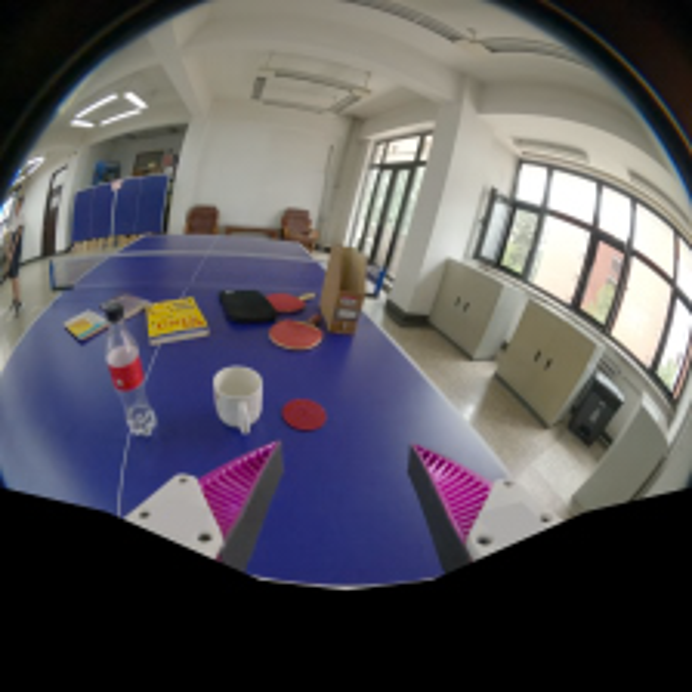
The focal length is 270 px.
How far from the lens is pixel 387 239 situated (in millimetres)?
4725

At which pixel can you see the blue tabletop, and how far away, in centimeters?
[341,464], 44.7 centimeters

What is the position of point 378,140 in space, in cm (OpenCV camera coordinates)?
(72.0, -461.1, 475.5)

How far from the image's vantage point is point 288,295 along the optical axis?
3.535ft

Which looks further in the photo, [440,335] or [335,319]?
[440,335]

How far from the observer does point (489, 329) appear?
8.562ft

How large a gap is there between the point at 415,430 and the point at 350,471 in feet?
0.64

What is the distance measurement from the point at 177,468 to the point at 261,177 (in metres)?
6.46

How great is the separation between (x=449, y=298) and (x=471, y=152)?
192.4 cm

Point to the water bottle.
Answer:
[131,375]

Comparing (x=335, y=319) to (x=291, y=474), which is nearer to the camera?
(x=291, y=474)

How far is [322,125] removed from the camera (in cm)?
480.1

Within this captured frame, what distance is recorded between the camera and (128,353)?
0.29m

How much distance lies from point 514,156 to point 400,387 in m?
4.30

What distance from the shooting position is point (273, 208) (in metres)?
5.62

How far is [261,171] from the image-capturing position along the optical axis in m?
5.00

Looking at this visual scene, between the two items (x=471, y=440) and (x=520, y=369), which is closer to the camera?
(x=471, y=440)

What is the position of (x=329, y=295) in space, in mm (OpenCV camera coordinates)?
(-62, -179, 955)

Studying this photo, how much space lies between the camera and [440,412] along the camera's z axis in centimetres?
63.8
